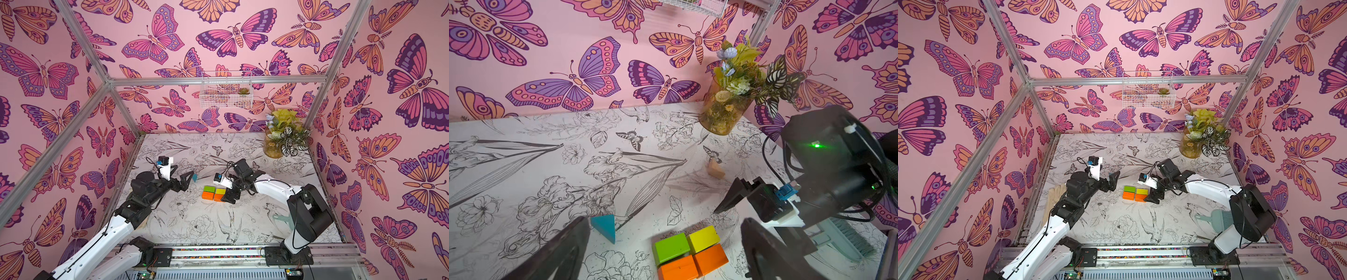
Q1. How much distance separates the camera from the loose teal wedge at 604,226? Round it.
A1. Somewhere near 28 cm.

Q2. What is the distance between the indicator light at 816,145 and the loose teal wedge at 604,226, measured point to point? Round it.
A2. My estimate is 34 cm.

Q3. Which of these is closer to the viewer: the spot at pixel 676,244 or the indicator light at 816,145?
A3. The indicator light at 816,145.

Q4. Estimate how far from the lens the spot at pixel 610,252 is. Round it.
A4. The camera is 28 cm from the spot at pixel 610,252.

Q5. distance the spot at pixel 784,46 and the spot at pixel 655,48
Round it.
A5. approx 53 cm

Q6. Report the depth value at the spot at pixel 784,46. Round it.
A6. Depth: 64 cm.

